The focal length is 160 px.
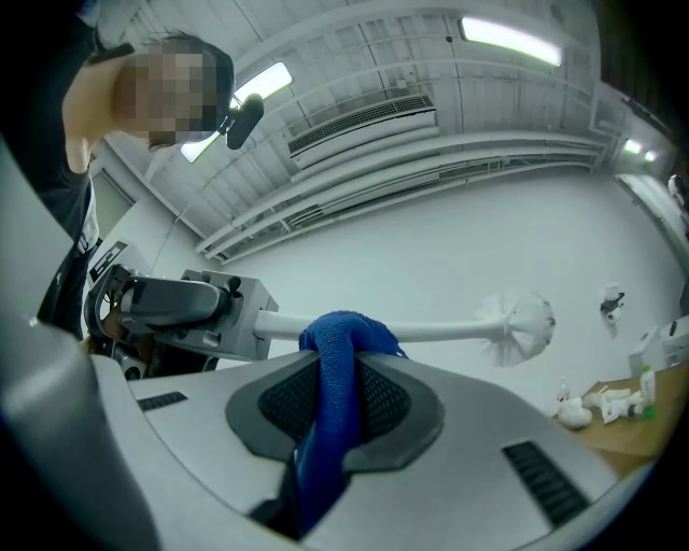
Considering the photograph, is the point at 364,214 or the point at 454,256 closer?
the point at 454,256

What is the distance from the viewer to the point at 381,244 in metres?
1.33

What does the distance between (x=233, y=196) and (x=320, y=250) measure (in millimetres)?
1355

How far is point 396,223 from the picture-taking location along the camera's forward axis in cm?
140.0

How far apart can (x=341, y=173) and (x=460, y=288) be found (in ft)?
4.16

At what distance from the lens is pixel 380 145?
115.4 centimetres

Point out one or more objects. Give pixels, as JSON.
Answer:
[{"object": "white shaft", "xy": [441, 329]}]

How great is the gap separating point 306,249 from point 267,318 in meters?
1.62

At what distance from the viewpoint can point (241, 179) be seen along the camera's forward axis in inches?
60.89

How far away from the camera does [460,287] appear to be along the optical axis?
0.90 meters

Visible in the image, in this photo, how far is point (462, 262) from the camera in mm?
976

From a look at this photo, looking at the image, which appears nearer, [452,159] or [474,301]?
[474,301]

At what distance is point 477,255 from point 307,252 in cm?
148.9

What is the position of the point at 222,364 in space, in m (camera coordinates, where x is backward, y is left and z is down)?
(-1.249, 1.174, 0.918)

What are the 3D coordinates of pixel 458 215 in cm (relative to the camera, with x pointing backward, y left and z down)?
(-118.9, -100.1, -47.7)

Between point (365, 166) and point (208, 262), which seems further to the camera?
point (208, 262)

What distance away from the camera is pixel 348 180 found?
4.623 ft

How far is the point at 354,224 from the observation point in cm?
160.8
